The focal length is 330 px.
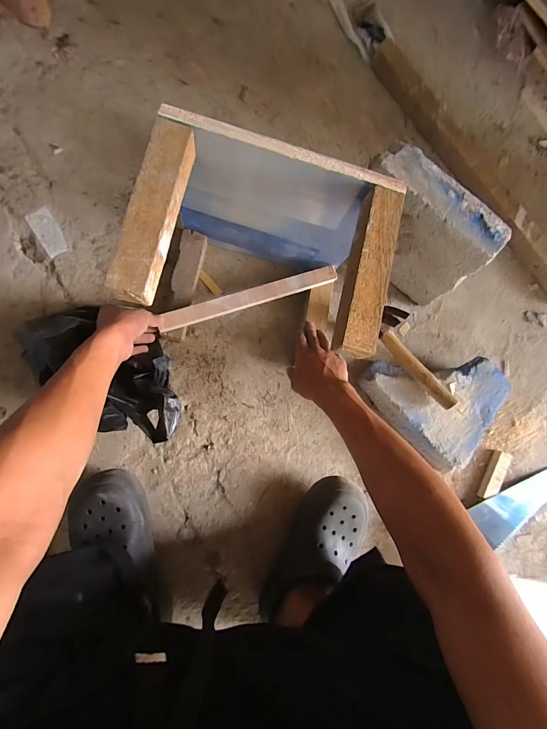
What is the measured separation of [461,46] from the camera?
0.79 m

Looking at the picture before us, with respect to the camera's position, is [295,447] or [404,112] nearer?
[295,447]

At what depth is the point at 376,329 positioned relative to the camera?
36.5cm

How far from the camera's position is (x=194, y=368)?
1.966 ft

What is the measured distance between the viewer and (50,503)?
25.5 centimetres

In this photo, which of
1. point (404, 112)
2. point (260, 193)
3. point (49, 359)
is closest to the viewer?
point (49, 359)

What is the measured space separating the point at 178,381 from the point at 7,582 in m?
0.41

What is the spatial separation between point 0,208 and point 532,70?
1219 mm

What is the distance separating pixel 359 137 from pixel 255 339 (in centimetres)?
50.7

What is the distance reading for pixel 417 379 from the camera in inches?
22.47

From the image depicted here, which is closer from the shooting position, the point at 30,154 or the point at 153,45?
the point at 30,154

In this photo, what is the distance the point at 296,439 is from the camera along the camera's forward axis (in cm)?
61.5

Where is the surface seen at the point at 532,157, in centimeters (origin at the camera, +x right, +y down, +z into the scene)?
(61.7, -49.4, 77.8)

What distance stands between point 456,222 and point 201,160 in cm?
36.9

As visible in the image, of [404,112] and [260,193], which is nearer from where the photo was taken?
[260,193]

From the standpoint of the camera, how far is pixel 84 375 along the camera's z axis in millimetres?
339

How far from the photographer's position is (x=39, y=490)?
25.0 centimetres

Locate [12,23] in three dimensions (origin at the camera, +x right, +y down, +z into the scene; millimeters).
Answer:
(-492, -644, 616)

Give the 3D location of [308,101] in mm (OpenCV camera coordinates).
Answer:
(76, -566, 702)

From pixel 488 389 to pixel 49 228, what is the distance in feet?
2.78

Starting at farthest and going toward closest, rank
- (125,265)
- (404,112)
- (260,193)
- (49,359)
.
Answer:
(404,112) → (260,193) → (49,359) → (125,265)

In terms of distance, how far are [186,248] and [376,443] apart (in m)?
0.46

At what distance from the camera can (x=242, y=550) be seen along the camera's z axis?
0.58 m
